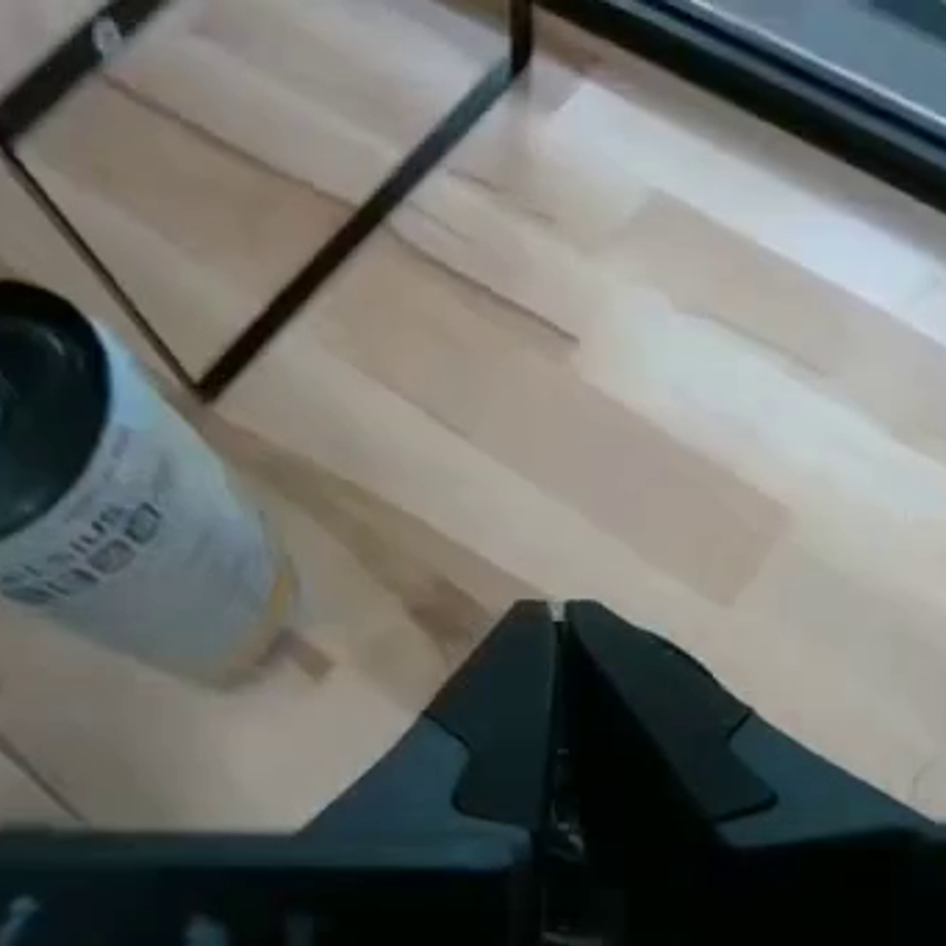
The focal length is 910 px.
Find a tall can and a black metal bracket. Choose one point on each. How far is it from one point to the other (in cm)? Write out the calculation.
Tall can: pixel (20, 470), depth ≈ 15.7 cm
Black metal bracket: pixel (92, 43), depth ≈ 20.6 cm
Gap across the image ≈ 10.0 cm
Depth gap = 20.6 − 15.7 = 4.9 cm
Distance = √(gap across the image² + depth gap²) = √(10.0² + 4.9²) = 11.1 cm
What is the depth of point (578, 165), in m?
0.360
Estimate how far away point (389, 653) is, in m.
0.297
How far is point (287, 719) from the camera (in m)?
0.291
